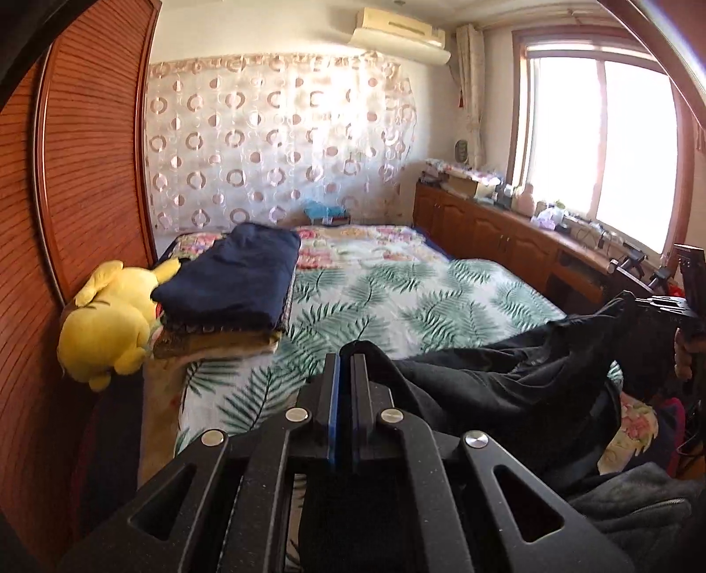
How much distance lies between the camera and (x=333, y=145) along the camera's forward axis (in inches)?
75.83

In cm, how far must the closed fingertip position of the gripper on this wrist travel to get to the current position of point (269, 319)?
18.5

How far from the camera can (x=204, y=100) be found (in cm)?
141.7

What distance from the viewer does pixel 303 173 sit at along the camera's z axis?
1973 millimetres

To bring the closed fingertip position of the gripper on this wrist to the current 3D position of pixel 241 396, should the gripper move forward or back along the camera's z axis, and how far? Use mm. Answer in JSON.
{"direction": "forward", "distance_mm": 140}

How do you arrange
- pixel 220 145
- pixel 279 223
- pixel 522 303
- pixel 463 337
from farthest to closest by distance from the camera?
pixel 279 223 > pixel 220 145 > pixel 522 303 > pixel 463 337

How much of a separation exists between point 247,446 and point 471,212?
2.050 m

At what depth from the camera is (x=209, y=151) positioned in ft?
5.377

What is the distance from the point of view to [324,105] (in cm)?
173.4

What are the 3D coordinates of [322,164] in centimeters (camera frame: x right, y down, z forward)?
(-18.8, -105.0, 198.3)

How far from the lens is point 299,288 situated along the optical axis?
47.7 centimetres

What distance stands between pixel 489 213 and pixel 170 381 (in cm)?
191.1

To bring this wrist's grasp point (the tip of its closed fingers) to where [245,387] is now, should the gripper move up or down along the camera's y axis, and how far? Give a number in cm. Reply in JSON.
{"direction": "down", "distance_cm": 6.7}

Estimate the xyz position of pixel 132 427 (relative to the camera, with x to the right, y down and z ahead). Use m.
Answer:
(-0.444, 0.271, 0.385)

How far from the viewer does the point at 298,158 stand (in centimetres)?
190.2

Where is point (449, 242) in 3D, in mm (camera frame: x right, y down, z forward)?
(820, -432, 2034)

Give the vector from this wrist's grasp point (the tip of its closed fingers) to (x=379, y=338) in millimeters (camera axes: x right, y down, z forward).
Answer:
(45, 22, 243)

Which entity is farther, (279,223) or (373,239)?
(279,223)

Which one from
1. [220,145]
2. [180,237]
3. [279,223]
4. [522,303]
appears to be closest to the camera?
[522,303]

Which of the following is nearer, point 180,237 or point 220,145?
point 180,237

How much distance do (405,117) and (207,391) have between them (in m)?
2.448

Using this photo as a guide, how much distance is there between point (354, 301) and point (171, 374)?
11.98 inches

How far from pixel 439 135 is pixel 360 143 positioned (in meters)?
0.799

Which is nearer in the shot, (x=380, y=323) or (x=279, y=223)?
(x=380, y=323)

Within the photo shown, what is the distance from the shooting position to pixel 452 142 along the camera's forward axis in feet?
7.143

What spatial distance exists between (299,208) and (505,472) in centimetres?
222.9

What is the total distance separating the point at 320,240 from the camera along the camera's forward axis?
143.9 centimetres
